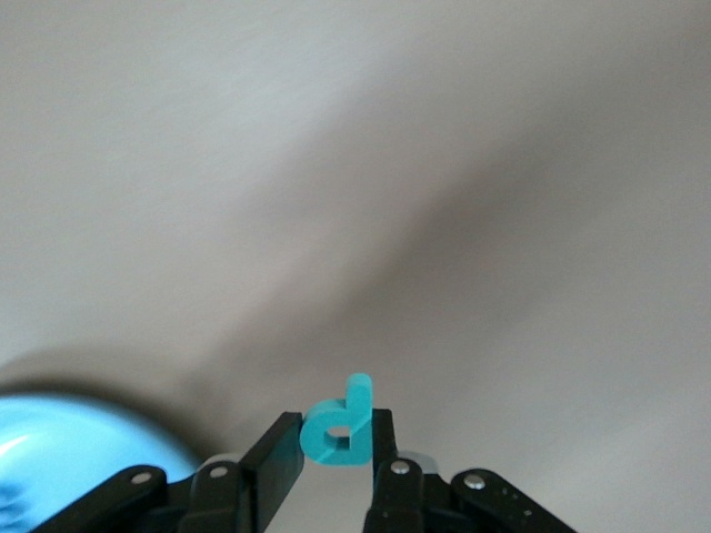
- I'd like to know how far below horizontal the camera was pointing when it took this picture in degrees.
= 73
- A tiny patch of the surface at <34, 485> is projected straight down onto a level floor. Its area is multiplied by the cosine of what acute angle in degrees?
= 1
